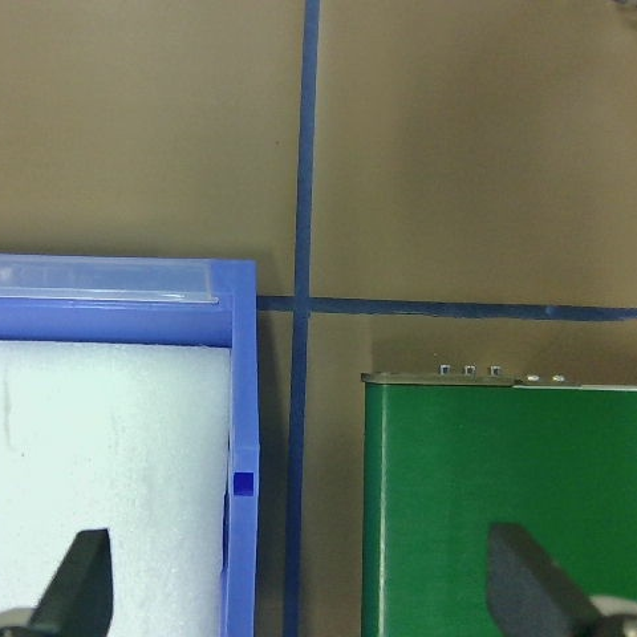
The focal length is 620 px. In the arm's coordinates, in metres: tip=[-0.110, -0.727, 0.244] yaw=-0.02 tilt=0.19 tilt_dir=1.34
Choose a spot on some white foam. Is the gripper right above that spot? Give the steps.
White foam: at (70, 437)
Spot straight below the gripper: (254, 436)
Gap right in the picture: about -0.112 m
Gap up in the picture: about 0.006 m
Picture right, in the arm's axes = (cos(yaw), sin(yaw)) = (cos(-0.02), sin(-0.02)) = (1.000, -0.020)
Picture up, in the arm's axes = (-sin(yaw), cos(yaw)) = (0.020, 1.000)
Move = gap right * picture right + gap up * picture up = -0.112 * (1.000, -0.020) + 0.006 * (0.020, 1.000) = (-0.112, 0.008) m
New position = tip + move = (-0.110, -0.727) + (-0.112, 0.008) = (-0.222, -0.719) m
Length of the move = sqrt((-0.112)^2 + 0.008^2) = 0.112 m
Lined up (within 0.02 m)? 0.112 >= 0.02, so no
